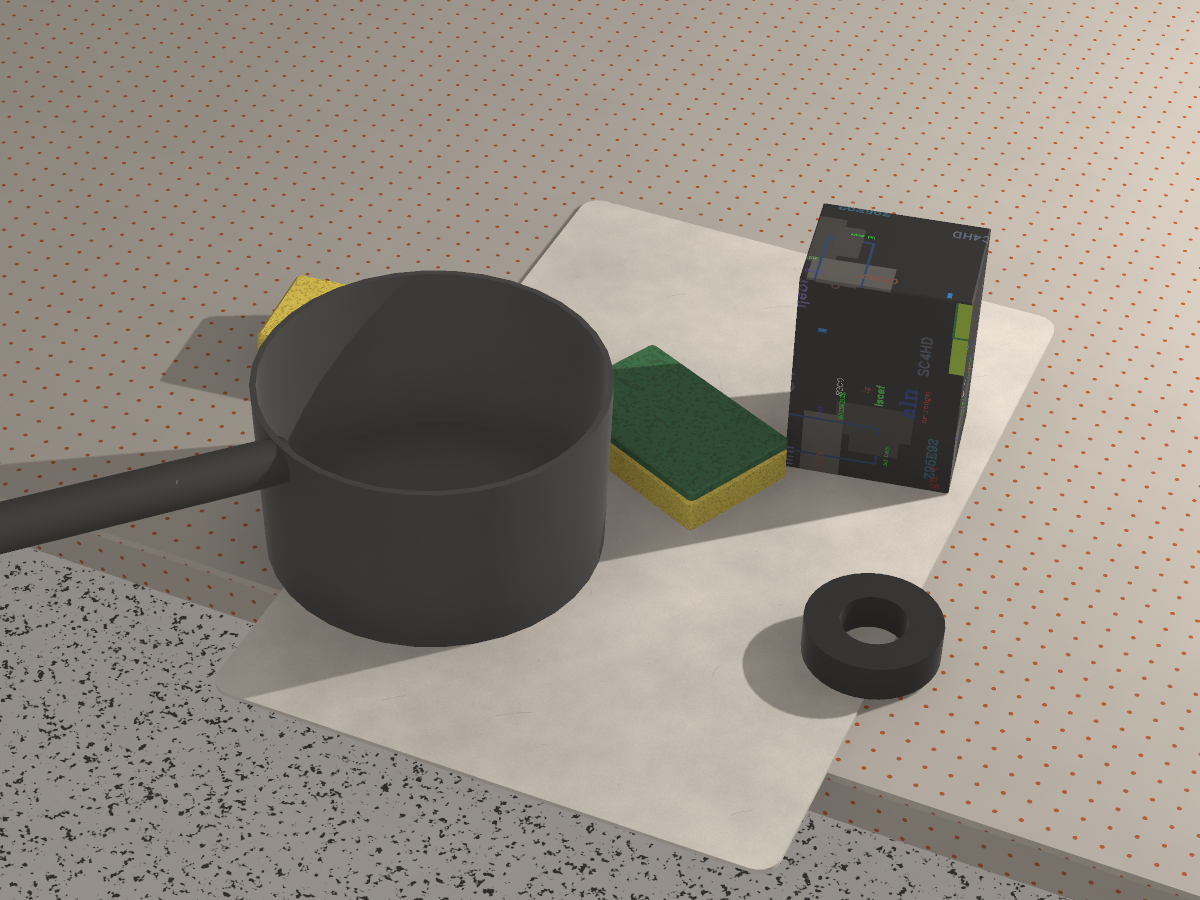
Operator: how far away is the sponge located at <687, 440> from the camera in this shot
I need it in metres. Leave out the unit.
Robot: 1.39
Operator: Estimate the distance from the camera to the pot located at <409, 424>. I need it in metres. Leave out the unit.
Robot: 1.43
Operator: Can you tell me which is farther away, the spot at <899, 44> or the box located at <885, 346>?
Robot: spot at <899, 44>
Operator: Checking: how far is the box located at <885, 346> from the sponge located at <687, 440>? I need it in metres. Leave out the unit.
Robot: 0.11
